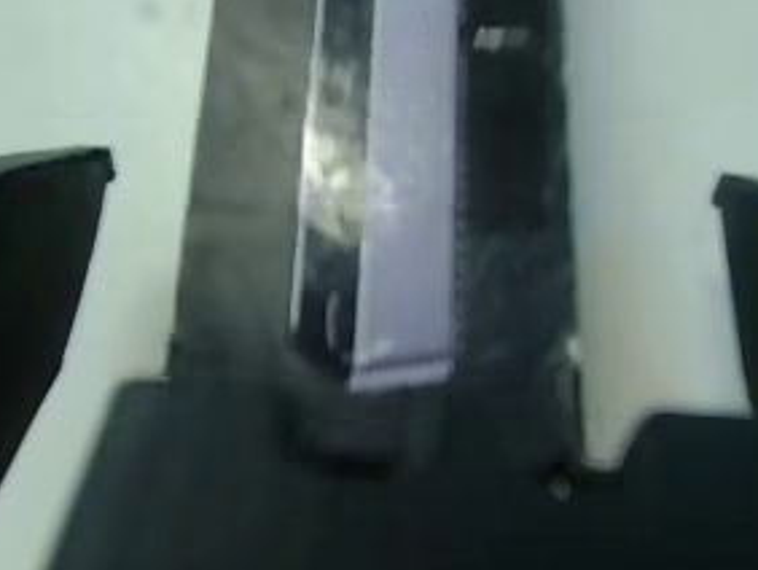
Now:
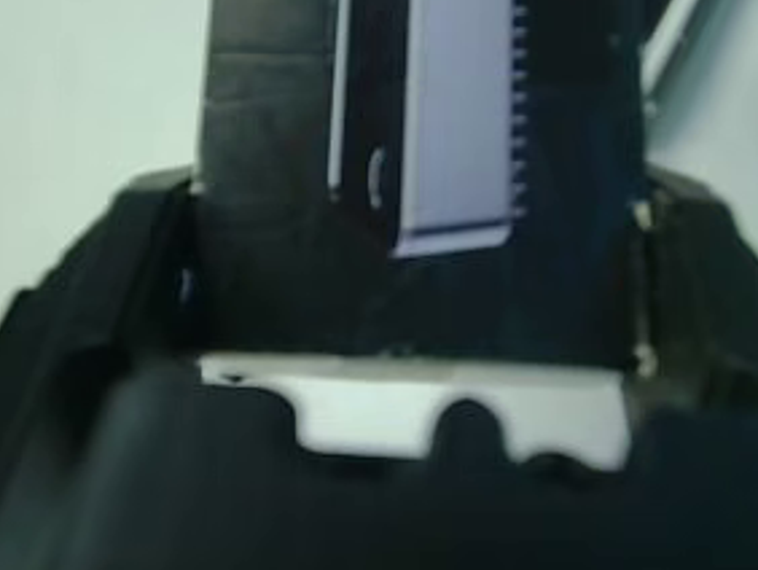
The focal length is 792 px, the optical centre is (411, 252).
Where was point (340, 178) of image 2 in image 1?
moved
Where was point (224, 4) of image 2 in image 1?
moved
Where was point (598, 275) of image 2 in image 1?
moved
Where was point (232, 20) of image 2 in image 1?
moved
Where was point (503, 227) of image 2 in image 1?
moved
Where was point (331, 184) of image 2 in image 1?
moved
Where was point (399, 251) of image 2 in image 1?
moved
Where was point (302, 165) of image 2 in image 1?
moved
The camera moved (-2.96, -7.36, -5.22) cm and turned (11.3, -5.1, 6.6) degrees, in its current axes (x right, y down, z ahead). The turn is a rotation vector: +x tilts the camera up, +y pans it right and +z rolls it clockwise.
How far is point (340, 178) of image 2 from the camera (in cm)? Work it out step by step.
Match in image 1: it moved, so can't triangulate
Estimated depth ≈ 9.8 cm
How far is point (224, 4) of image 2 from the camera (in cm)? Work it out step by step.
Match in image 1: it moved, so can't triangulate
Estimated depth ≈ 10.4 cm
